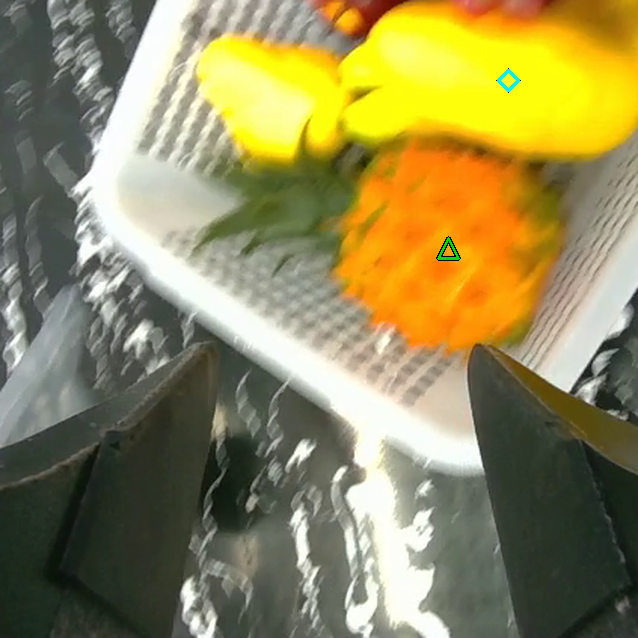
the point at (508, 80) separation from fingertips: 14.6 centimetres
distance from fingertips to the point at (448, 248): 11.5 centimetres
